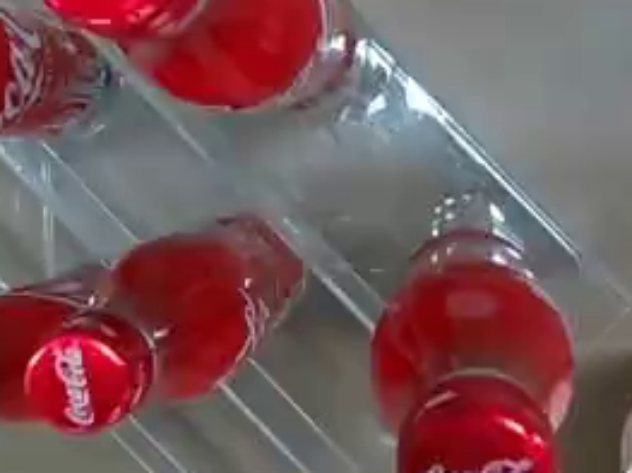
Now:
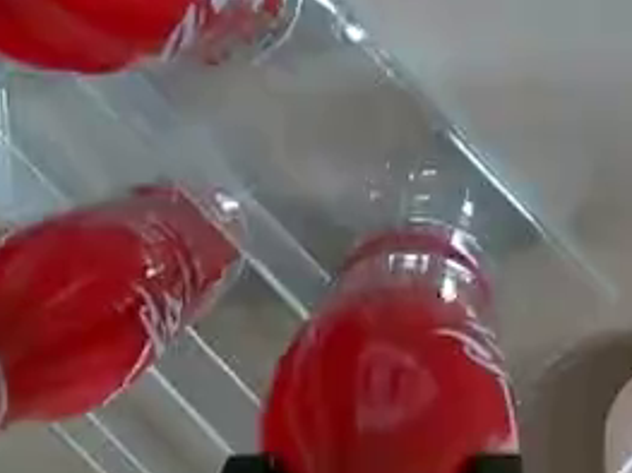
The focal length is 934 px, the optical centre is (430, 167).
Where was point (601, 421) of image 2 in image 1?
[619, 432]
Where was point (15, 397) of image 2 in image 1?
[163, 364]
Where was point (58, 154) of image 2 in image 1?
[130, 200]
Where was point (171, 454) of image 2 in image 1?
out of view
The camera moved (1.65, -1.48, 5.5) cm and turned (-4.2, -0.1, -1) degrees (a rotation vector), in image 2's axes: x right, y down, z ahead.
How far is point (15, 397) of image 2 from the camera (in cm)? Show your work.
Match in image 1: (163, 364)
Lens distortion: small
With the camera's turn undone = (163, 364) rotated by (4.2, 0.1, 1) degrees = (165, 289)
Disparity in x = 165 - 15 = 150 px
Pixels from centre = 165 - 430 = -265 px
Depth = (focal length * move right - pixels from centre * move ahead) / disparity = (934 * 1.65 - (-265) * 5.5) / 150 = (1541.1 - (-1457.5)) / 150 = 2998.6 / 150 = 20.0 cm
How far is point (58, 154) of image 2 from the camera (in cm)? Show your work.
Match in image 1: (130, 200)
Lens distortion: small
With the camera's turn undone = (130, 200) rotated by (4.2, 0.1, 1) degrees = (132, 126)
Disparity in x = 132 - 58 = 74 px
Pixels from centre = 132 - 430 = -298 px
Depth = (focal length * move right - pixels from centre * move ahead) / disparity = (934 * 1.65 - (-298) * 5.5) / 74 = (1541.1 - (-1639)) / 74 = 3180.1 / 74 = 43.0 cm
